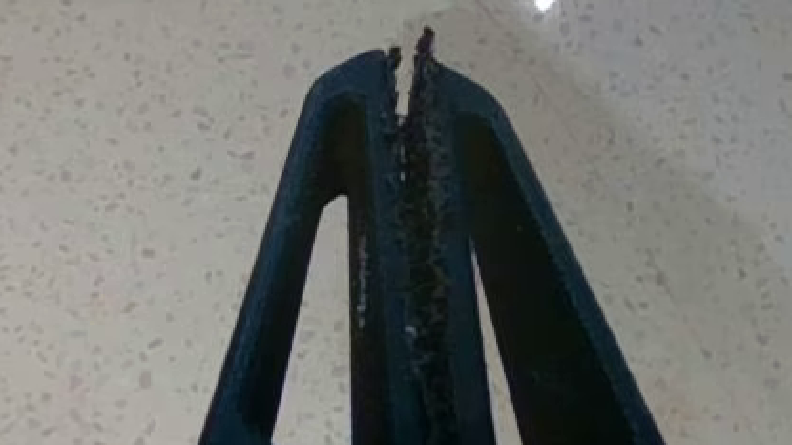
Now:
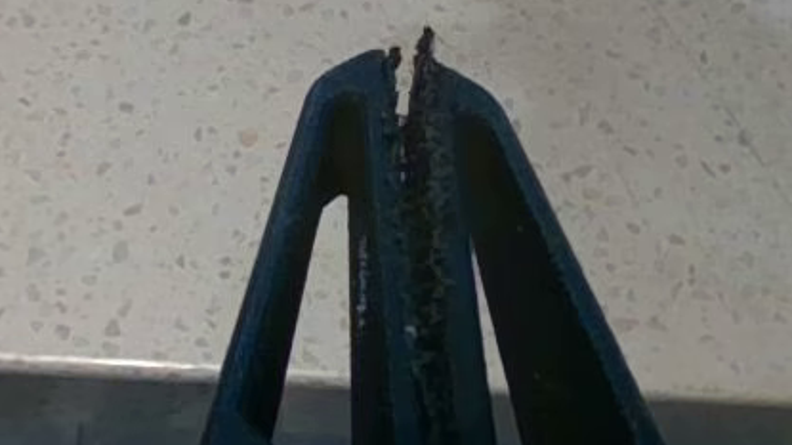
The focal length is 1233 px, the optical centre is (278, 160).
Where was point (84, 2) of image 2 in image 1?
[112, 159]
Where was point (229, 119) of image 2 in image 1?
[234, 263]
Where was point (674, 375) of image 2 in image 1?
out of view
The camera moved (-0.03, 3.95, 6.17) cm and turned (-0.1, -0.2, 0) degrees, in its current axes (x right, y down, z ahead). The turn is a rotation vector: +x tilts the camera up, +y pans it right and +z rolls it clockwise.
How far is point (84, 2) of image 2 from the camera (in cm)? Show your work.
Match in image 1: (112, 159)
Lens distortion: small
Without the rotation = (112, 159) rotated by (0.1, 0.2, 0) degrees = (116, 157)
Disparity in y = 157 - 2 = 155 px
Pixels from centre = 157 - 160 = -3 px
Depth = (focal length × move down - pixels from centre × move ahead) / disparity = (1233 × 3.95 - (-3) × 6.17) / 155 = (4870.35 - (-18.51)) / 155 = 4888.86 / 155 = 31.5 cm
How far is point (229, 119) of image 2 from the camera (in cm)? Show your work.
Match in image 1: (234, 263)
Lens distortion: small
Without the rotation = (234, 263) rotated by (0.1, 0.2, 0) degrees = (238, 261)
Disparity in y = 261 - 119 = 142 px
Pixels from centre = 261 - 160 = 101 px
Depth = (focal length × move down - pixels from centre × move ahead) / disparity = (1233 × 3.95 - 101 × 6.17) / 142 = (4870.35 - 623.17) / 142 = 4247.18 / 142 = 29.9 cm
